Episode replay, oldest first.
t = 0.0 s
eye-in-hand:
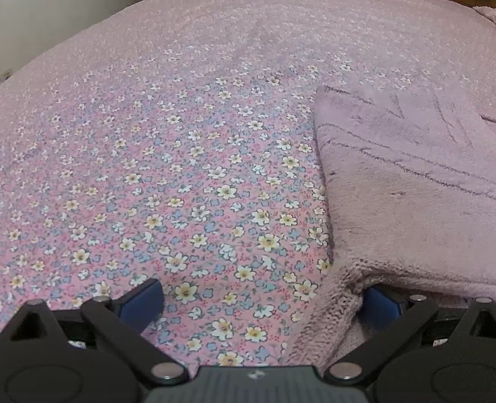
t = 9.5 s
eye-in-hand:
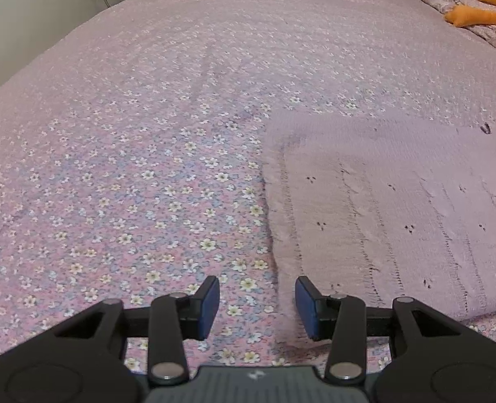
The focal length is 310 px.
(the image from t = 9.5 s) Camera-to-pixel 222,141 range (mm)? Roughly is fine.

273 mm.

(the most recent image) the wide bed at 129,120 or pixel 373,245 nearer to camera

Pixel 373,245.

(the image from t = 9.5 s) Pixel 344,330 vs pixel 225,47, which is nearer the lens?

Pixel 344,330.

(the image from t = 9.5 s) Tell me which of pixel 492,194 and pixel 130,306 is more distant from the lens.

Pixel 492,194.

